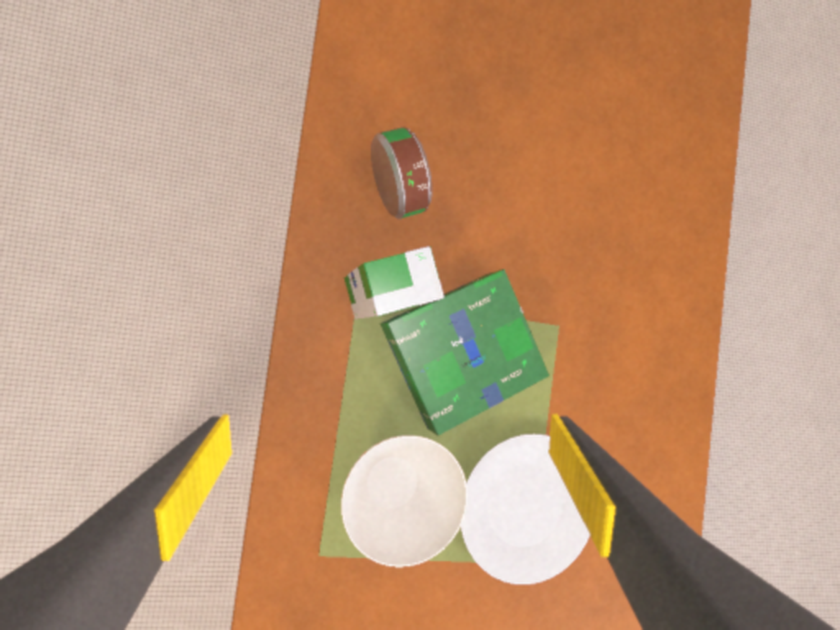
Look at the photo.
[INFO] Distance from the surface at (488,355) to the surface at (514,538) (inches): 8
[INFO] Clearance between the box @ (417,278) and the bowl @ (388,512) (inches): 5
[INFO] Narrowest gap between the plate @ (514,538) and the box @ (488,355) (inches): 2
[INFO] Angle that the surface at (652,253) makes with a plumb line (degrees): 90
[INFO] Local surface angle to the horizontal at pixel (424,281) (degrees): 0
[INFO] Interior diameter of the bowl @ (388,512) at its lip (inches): 5
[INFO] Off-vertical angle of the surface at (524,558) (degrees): 68
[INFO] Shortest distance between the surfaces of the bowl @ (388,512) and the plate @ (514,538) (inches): 1
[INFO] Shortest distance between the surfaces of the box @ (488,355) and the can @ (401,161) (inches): 3
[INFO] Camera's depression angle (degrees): 75
